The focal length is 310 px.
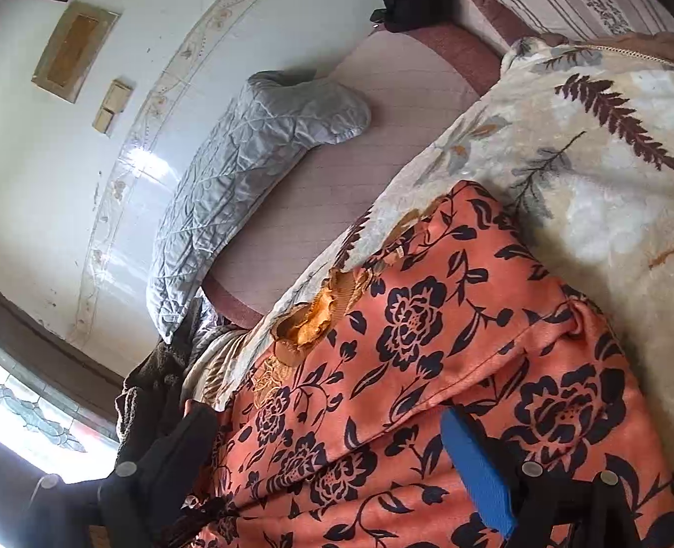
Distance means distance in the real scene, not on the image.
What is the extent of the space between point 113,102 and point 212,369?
2.750 ft

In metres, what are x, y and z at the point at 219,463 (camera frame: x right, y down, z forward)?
(-0.160, 0.253, 0.334)

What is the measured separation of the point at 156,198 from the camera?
0.80 metres

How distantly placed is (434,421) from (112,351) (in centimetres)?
149.9

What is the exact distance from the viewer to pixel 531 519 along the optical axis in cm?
4.4

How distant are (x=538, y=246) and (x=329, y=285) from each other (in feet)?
0.78

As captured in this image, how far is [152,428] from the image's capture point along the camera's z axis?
1.914ft

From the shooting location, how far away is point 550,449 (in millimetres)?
92

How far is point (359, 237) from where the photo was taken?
1.437 feet

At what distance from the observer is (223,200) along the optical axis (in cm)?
47.9

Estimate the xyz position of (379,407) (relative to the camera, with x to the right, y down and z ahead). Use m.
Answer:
(0.029, 0.087, 0.187)

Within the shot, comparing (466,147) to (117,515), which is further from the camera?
(466,147)

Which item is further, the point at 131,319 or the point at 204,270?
the point at 131,319

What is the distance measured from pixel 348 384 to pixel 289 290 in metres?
0.35

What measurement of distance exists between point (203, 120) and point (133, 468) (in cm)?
84.4

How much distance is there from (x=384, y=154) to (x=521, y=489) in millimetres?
498

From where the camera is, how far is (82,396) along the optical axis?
2.936ft

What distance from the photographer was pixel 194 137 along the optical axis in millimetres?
716

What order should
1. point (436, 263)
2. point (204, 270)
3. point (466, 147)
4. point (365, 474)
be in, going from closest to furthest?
point (365, 474) → point (436, 263) → point (466, 147) → point (204, 270)

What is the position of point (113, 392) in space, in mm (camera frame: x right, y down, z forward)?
(-1003, 491, 1023)

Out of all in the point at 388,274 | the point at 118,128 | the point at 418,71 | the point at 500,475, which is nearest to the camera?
the point at 500,475

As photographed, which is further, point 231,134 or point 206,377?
point 206,377

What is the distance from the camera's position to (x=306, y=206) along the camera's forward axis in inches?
21.08
